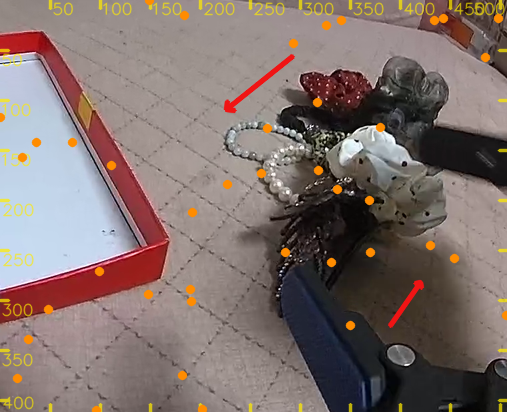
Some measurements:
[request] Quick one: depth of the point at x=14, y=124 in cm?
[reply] 24.4 cm
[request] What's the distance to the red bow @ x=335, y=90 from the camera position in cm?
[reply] 36.4 cm
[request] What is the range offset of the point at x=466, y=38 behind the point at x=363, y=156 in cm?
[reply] 50.3 cm
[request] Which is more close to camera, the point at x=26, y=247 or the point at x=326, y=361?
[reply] The point at x=326, y=361
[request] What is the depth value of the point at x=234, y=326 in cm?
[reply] 19.8 cm
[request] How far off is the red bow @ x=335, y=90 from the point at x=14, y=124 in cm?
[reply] 27.4 cm
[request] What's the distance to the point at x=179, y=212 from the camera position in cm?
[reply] 24.7 cm
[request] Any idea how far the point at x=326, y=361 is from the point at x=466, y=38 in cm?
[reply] 87.1 cm
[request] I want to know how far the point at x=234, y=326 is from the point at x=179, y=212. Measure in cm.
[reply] 8.3 cm
